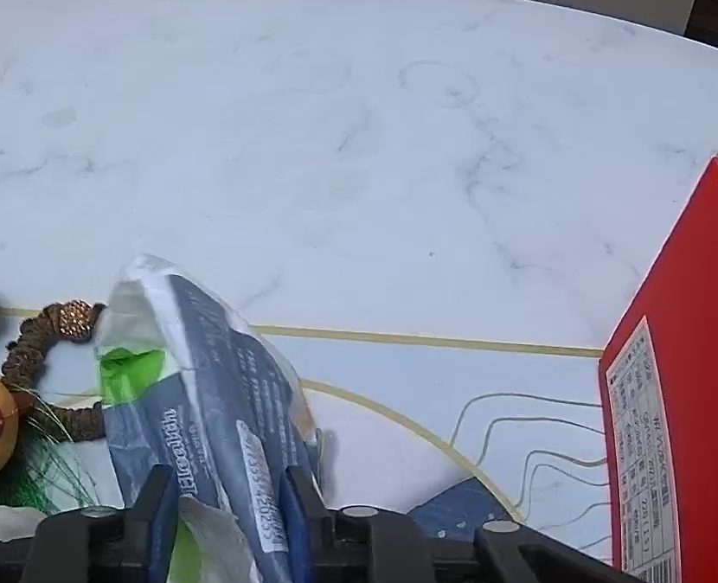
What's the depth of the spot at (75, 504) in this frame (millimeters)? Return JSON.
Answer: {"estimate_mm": 196}
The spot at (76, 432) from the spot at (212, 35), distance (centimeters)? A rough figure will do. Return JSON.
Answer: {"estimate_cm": 27}
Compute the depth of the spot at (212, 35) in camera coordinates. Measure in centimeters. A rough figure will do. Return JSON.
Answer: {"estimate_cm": 37}
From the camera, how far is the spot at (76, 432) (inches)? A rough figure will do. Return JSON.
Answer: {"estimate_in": 8}
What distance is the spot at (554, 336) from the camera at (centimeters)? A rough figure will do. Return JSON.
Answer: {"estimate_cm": 25}
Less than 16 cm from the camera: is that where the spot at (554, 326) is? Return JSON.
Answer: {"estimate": false}
